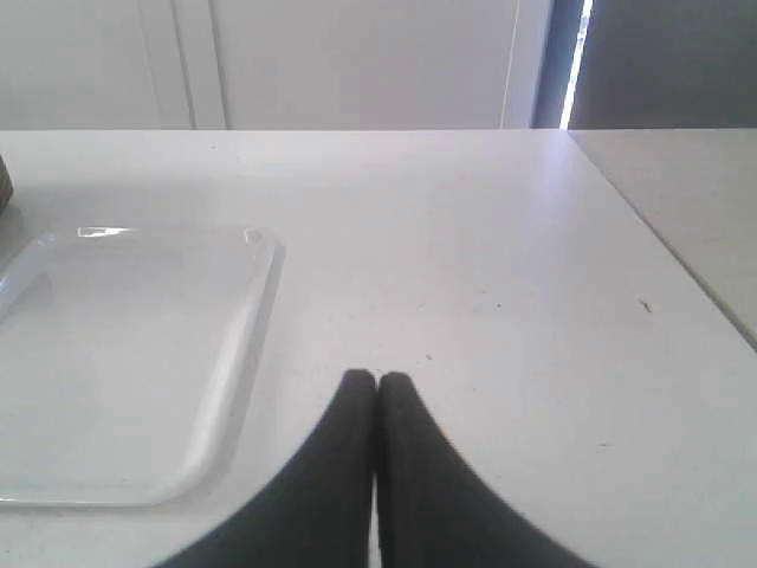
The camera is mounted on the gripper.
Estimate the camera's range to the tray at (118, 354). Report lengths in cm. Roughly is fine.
38 centimeters from the camera.

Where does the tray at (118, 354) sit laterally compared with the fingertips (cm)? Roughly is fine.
Something like 16 centimeters to the left.

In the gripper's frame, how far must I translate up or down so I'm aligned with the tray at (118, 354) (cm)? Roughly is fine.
Move 12 centimeters down.

